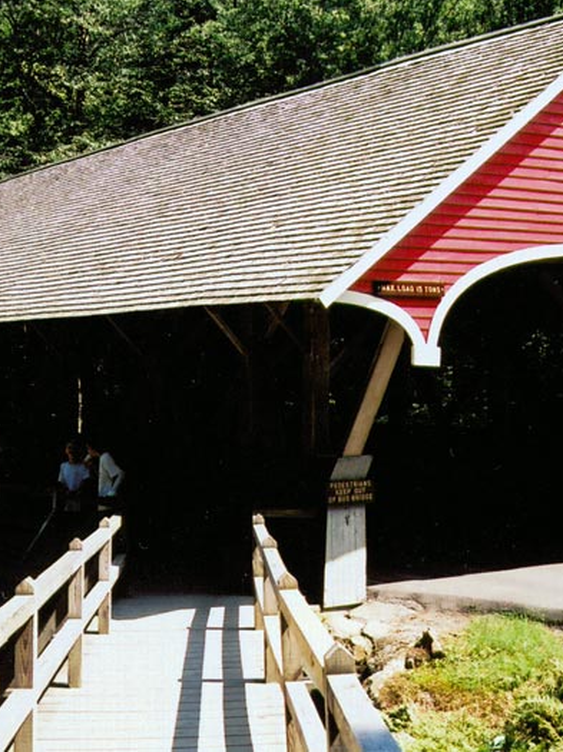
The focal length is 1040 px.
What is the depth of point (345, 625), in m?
9.430
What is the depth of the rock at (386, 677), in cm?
807.0
